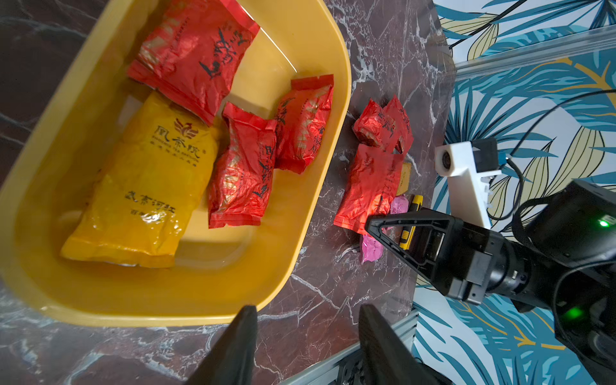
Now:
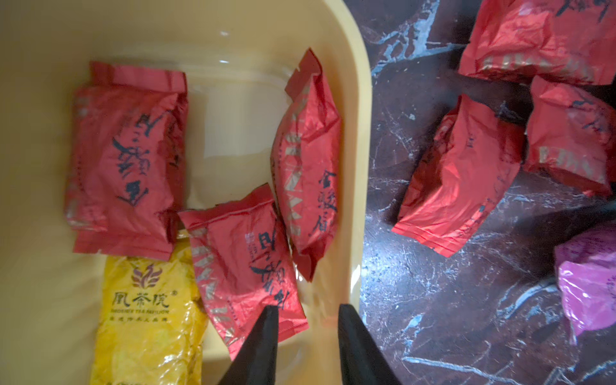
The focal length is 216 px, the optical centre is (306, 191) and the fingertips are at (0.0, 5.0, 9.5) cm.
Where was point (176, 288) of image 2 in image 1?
[205, 149]
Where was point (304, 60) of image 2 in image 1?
[326, 76]
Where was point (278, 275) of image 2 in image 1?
[269, 174]
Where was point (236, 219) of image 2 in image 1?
[254, 129]
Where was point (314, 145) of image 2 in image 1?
[322, 112]
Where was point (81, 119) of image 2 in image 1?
out of view
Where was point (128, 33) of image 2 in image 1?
out of view
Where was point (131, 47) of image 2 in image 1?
out of view
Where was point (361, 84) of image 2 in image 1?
[346, 103]
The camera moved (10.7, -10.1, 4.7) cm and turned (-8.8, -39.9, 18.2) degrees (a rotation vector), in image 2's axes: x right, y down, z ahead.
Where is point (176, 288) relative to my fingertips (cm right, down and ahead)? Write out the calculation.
Match in image 1: (205, 149)
Lens distortion: small
With the camera's turn undone = (205, 149) rotated by (8.8, 39.9, -18.2) degrees = (347, 126)
Parallax in x = 347 - 176 = 171 px
Pixels from centre = 347 - 306 = 41 px
Depth = (focal length · move right - pixels from centre · move ahead) / parallax = (216 · 10.7 - 41 · 4.7) / 171 = (2311.2 - 192.7) / 171 = 2118.5 / 171 = 12.4 cm
Right of the camera ≈ -7.5 cm
Down from the camera ≈ 5.2 cm
Offset = (right, down, depth) - fingertips = (-7.5, 5.2, 12.4) - (0.0, 5.0, 9.5) = (-7.5, 0.2, 2.9) cm
If I closed now, would that point be between the fingertips? no
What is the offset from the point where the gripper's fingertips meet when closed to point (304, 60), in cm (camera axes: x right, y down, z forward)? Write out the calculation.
Match in image 1: (326, 76)
Lens distortion: small
With the camera's turn undone = (326, 76) rotated by (8.8, 39.9, -18.2) degrees = (462, -52)
Parallax in x = 462 - 304 = 158 px
Pixels from centre = 462 - 306 = 156 px
Depth = (focal length · move right - pixels from centre · move ahead) / parallax = (216 · 10.7 - 156 · 4.7) / 158 = (2311.2 - 733.2) / 158 = 1578 / 158 = 10.0 cm
Right of the camera ≈ -0.1 cm
Down from the camera ≈ -5.7 cm
Offset = (right, down, depth) - fingertips = (-0.1, -5.7, 10.0) - (0.0, 5.0, 9.5) = (-0.1, -10.7, 0.5) cm
If I closed now, would that point be between the fingertips? no
